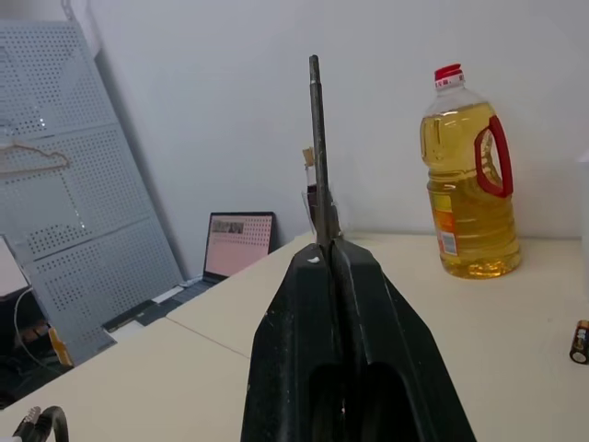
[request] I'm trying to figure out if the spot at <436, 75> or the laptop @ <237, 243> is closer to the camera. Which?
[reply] spot at <436, 75>
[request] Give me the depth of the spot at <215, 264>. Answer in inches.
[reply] 46.1
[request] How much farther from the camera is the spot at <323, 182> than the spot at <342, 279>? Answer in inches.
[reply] 0.9
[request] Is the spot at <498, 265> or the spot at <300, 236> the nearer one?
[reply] spot at <498, 265>
